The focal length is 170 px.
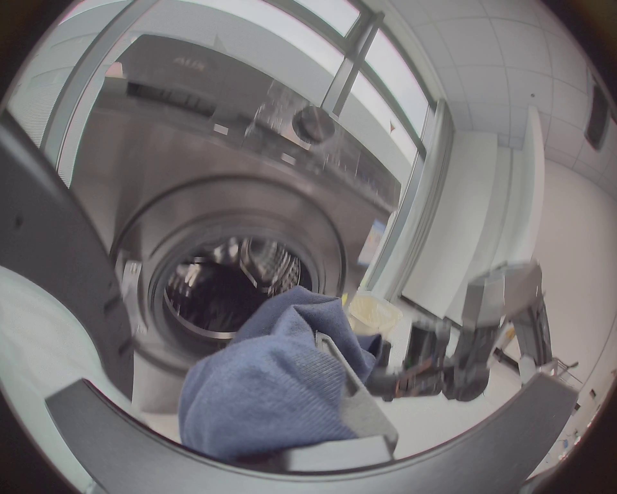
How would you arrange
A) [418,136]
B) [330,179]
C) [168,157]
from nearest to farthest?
[168,157]
[330,179]
[418,136]

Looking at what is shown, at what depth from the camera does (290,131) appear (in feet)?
0.633

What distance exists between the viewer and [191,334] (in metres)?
0.279

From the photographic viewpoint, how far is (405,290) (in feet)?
7.245

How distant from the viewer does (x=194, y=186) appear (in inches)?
6.65

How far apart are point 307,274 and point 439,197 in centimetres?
255.6

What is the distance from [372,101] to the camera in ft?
3.586

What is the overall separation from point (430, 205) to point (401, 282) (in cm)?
106.3

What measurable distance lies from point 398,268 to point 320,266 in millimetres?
1752

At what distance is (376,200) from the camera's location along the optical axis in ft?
1.086

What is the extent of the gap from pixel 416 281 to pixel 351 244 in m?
2.347

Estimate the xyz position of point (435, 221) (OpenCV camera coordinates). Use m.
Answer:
(1.811, -0.353, 1.992)

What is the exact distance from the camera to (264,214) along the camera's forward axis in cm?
23.5

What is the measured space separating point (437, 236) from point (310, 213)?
247.2cm

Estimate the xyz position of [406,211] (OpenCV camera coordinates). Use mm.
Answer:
(1163, -408, 1767)

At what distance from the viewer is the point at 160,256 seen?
0.173 meters

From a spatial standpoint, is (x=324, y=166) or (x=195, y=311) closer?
(x=324, y=166)

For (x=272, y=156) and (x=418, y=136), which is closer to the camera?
(x=272, y=156)

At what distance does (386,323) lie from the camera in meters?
0.859

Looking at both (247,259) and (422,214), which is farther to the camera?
(422,214)

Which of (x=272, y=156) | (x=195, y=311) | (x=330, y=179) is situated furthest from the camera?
(x=195, y=311)

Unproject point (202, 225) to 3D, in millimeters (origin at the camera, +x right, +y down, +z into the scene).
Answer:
(-137, -27, 193)

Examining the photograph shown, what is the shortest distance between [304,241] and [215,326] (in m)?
0.321
